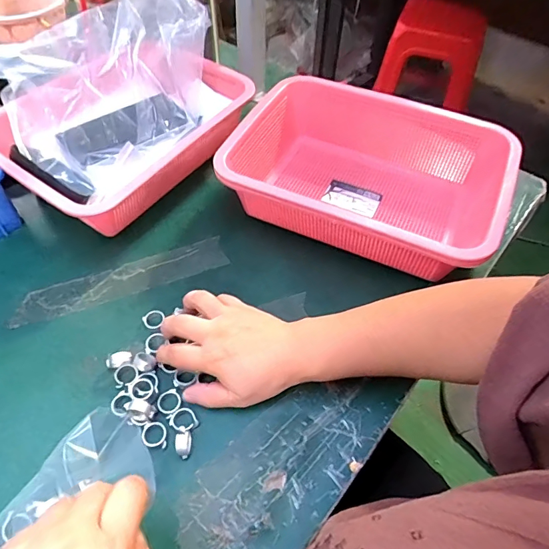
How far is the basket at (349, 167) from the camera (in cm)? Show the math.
Edge pixels: (230, 134), (506, 225)
Real size: about 34.6 cm
Size in pixels = sqrt((506 - 230)^2 + (225 - 134)^2) = 291 px
Focal length: about 430 px
Distance = focal length * real size / size in pixels = 430 * 34.6 / 291 = 51.1 cm
